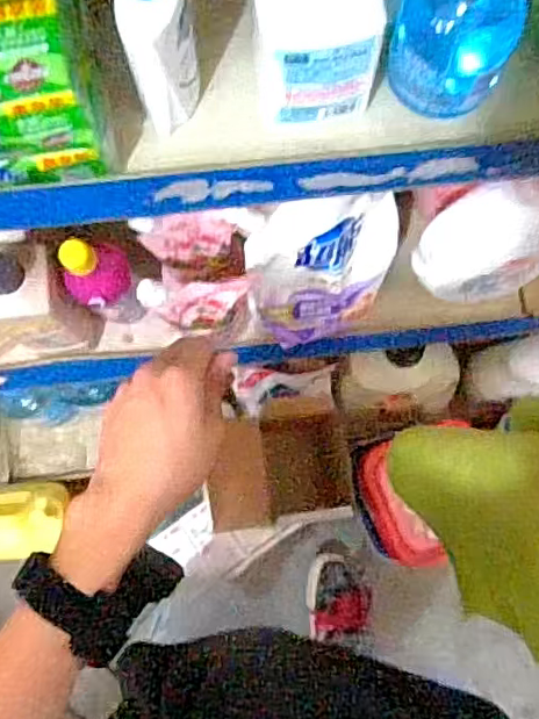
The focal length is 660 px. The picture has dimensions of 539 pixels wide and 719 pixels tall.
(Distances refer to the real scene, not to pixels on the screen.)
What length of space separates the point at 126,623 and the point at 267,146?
35.9 centimetres

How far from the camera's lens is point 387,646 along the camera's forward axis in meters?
1.309

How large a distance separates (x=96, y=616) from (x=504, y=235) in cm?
53.6

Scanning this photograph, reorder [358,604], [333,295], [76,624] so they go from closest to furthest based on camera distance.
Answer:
[76,624] → [333,295] → [358,604]

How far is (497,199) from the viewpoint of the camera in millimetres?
668

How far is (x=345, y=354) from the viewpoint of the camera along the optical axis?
1070 mm

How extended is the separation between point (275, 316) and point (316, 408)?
36.9 centimetres

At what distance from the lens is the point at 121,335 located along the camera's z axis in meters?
0.851

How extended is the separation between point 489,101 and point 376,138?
0.285 ft

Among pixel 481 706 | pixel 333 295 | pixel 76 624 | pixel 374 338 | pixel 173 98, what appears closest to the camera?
pixel 76 624

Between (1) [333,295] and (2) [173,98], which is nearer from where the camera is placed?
(2) [173,98]

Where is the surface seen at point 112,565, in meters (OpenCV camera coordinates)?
(-0.087, 0.114, 0.365)

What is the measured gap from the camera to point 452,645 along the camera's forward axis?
4.236 feet

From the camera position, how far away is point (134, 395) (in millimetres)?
404

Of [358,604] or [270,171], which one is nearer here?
[270,171]

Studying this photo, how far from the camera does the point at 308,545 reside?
4.381 feet

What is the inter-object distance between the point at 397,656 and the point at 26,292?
104.5 cm

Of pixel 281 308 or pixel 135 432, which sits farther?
pixel 281 308

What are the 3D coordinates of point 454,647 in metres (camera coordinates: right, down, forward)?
(0.362, 0.563, 1.291)

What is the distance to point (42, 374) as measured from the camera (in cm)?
116.0

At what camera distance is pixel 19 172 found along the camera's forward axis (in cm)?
46.0

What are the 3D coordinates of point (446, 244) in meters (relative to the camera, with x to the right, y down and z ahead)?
(0.198, -0.129, 0.732)

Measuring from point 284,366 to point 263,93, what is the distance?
63.9cm
